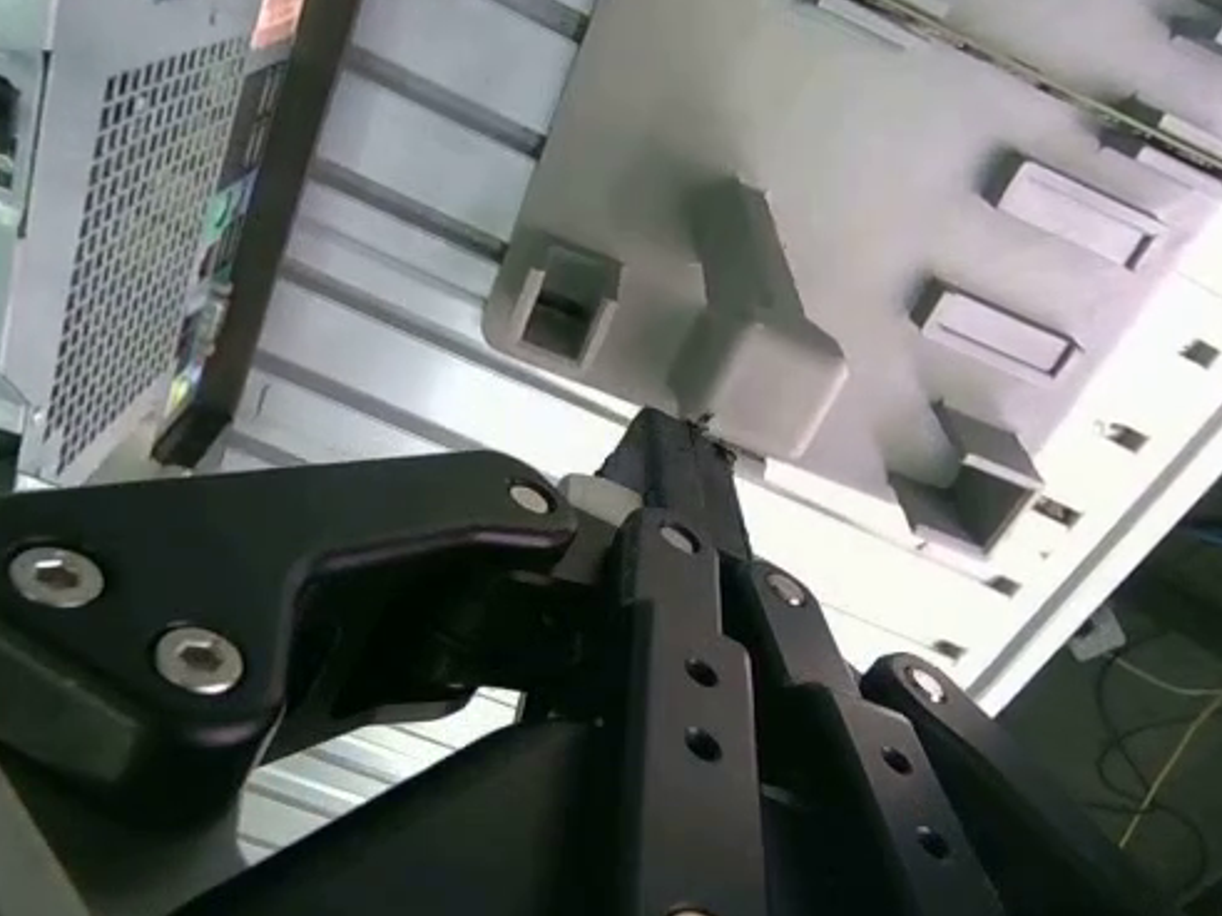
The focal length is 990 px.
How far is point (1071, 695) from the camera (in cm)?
150.5
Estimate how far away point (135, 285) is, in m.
0.258
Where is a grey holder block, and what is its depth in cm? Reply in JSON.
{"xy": [966, 514], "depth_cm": 37.5}
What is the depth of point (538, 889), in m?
0.072
